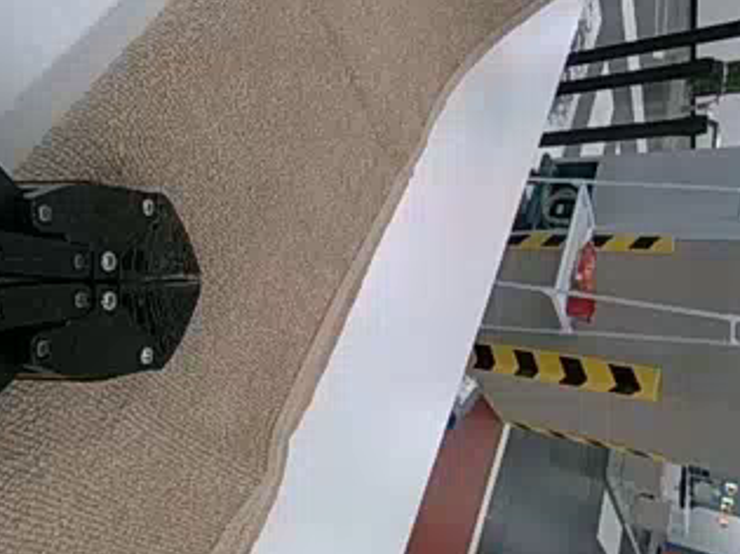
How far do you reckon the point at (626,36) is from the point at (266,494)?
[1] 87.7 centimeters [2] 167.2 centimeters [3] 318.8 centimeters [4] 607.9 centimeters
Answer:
[4]
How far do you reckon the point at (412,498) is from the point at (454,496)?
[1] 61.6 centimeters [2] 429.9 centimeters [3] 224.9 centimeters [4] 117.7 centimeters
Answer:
[3]
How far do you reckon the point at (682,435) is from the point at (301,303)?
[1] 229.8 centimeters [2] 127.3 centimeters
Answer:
[1]
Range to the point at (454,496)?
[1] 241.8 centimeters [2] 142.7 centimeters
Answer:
[1]
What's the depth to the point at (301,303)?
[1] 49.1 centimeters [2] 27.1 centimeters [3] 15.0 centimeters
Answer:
[2]
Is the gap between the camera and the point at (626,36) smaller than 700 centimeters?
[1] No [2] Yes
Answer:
[2]
